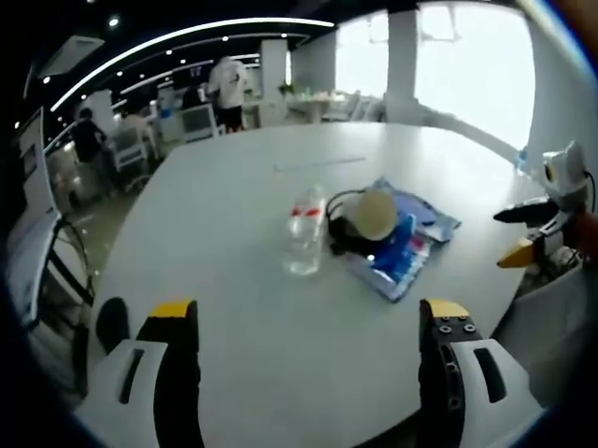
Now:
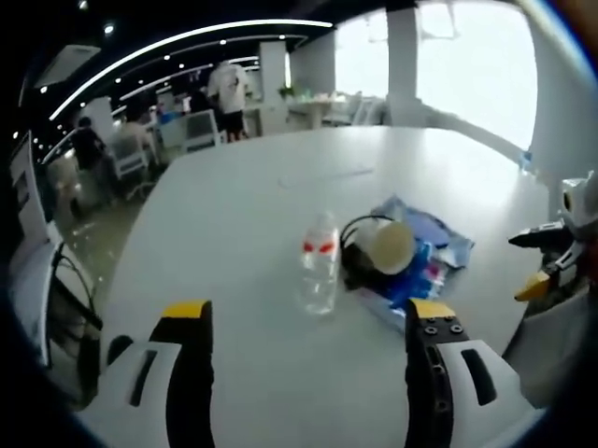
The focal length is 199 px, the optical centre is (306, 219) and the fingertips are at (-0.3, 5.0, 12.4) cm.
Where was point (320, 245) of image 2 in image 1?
[307, 210]
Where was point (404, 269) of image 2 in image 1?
[387, 236]
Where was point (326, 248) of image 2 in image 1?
[312, 213]
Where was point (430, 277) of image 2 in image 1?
[415, 248]
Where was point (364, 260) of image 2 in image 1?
[350, 229]
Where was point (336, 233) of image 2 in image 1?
[323, 202]
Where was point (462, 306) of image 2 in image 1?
[449, 279]
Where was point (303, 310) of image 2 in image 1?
[289, 272]
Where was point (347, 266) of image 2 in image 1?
[333, 234]
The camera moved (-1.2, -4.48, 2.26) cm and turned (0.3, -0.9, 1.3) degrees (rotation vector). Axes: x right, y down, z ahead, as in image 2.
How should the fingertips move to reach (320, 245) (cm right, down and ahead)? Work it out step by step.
Same point in image 1: (307, 210)
Lens distortion: small
Without the rotation = (307, 210) rotated by (-0.3, 0.9, -1.3) degrees = (310, 211)
Parallax in y = 211 - 245 = -34 px
Pixels from centre = 211 - 219 = -8 px
Depth = (focal length · move down - pixels from centre · move ahead) / parallax = (199 · (-4.48) - (-8) · 2.26) / (-34) = (-891.52 - (-18.08)) / (-34) = -873.44 / (-34) = 25.7 cm
Right of the camera = (x - centre x) · depth / focal length = (320 - 306) · 25.7 / 199 = 1.8 cm
Down from the camera = (y - centre y) · depth / focal length = (245 - 219) · 25.7 / 199 = 3.4 cm
Offset = (right, down, depth) - fingertips = (1.8, 3.4, 25.7) - (-0.3, 5.0, 12.4) = (2.1, -1.6, 13.3) cm
Between the fingers? no
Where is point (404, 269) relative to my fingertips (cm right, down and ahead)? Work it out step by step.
Same point in image 1: (387, 236)
Lens distortion: too large to triangulate
Depth ≈ 25.0 cm
Right of the camera ≈ 13.7 cm
Down from the camera ≈ 7.0 cm
Offset = (right, down, depth) - fingertips = (13.7, 7.0, 25.0) - (-0.3, 5.0, 12.4) = (14.0, 2.0, 12.6) cm
Between the fingers? no
